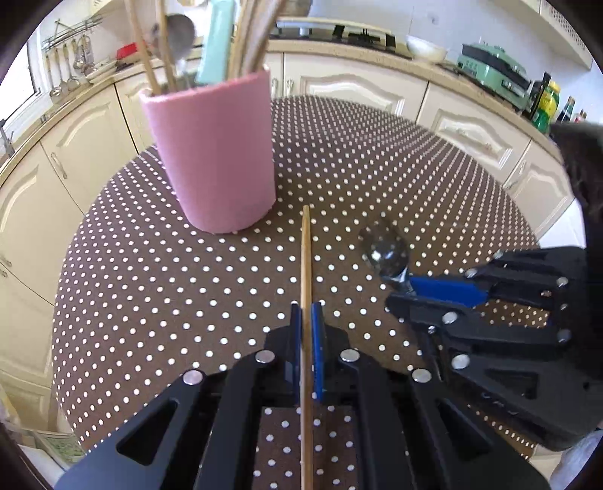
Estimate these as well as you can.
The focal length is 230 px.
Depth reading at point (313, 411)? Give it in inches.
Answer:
4.1 inches.
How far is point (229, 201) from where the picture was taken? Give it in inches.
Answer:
5.8 inches.
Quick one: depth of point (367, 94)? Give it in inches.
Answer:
19.9 inches.
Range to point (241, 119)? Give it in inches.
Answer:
4.4 inches.
